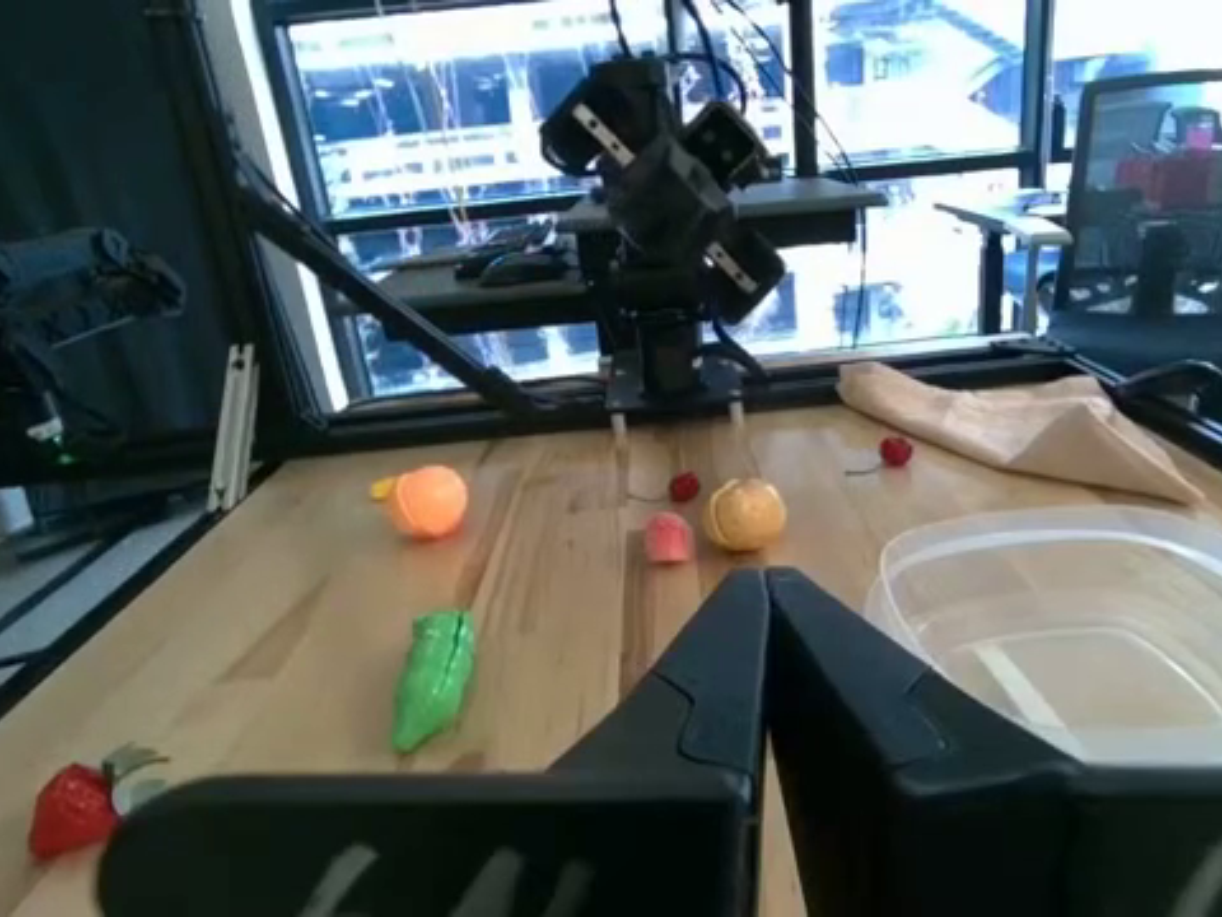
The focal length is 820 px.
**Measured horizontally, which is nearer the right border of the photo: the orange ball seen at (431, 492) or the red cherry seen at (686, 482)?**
The red cherry.

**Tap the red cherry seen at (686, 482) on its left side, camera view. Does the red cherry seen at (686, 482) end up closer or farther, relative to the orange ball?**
Farther.

